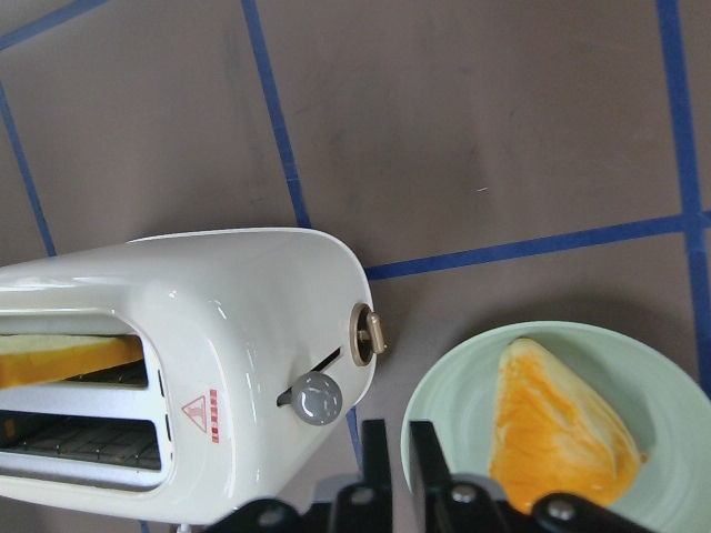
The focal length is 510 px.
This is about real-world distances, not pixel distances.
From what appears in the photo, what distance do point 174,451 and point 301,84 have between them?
0.239 metres

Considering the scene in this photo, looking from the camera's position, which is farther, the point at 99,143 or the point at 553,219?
the point at 99,143

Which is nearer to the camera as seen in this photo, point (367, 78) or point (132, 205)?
point (367, 78)

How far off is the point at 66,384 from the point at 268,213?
17.4 cm

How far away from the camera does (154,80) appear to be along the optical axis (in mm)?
380

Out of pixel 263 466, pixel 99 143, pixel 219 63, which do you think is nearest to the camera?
pixel 263 466

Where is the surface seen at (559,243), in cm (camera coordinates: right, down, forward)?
(12.3, -1.2, 32.1)

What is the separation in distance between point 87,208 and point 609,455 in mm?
426

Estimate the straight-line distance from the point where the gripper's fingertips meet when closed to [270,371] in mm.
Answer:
84

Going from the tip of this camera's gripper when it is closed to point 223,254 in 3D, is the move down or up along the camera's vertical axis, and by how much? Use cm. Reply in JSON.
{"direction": "up", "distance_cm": 6.4}

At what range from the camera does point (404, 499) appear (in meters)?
0.402

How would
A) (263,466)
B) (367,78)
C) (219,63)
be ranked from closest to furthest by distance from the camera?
(263,466) → (367,78) → (219,63)

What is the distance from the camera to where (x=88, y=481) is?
26.3 centimetres

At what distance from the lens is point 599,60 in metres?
0.290

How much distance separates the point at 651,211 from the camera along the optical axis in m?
0.300

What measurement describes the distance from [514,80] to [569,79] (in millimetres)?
30

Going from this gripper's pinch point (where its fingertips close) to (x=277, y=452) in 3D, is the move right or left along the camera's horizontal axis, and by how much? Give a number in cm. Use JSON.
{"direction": "left", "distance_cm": 4.9}

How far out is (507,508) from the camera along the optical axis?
11.5cm

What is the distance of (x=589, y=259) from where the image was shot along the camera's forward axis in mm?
318

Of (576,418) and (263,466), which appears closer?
(263,466)

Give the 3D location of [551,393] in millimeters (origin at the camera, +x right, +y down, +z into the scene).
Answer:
(113, 78, 306)

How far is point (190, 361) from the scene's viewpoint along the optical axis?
0.222 m

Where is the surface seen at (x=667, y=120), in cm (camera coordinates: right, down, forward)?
(17.1, -8.0, 28.7)

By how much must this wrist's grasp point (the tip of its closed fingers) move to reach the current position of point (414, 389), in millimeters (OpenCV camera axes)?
(28, 32, 216)

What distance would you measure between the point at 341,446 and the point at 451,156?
0.239m

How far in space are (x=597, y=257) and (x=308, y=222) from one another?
0.193 m

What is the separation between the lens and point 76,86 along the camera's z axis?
402mm
